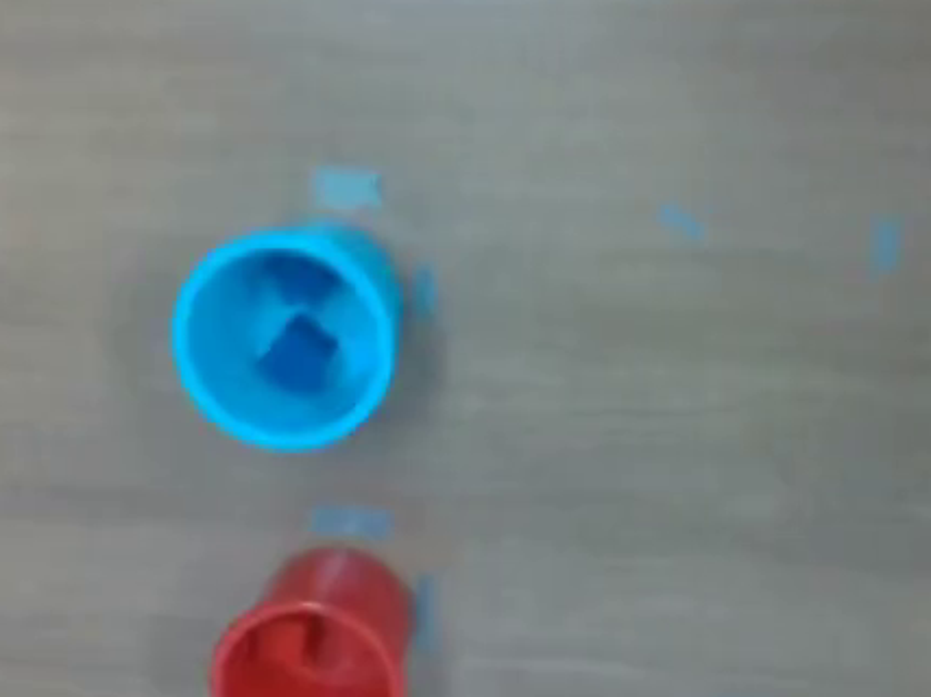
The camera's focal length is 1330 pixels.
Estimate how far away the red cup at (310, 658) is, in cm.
64.4
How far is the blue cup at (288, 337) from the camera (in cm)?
60.6
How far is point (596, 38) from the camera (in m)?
0.597
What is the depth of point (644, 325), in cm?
63.8
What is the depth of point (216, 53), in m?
0.617
